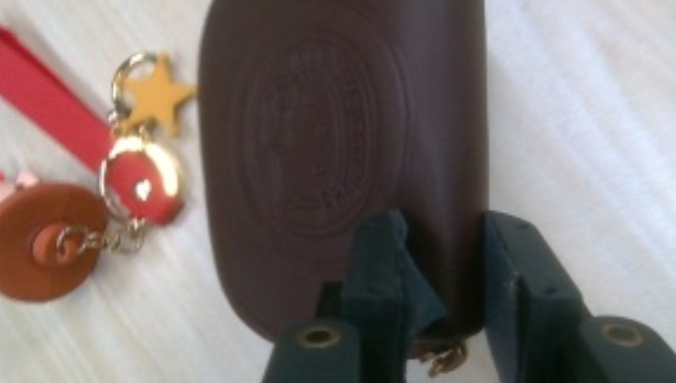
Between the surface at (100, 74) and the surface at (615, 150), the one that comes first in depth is the surface at (615, 150).
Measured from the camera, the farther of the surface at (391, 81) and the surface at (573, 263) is the surface at (573, 263).
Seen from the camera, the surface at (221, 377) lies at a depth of 17.2 centimetres.
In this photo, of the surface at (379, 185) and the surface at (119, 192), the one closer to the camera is the surface at (379, 185).
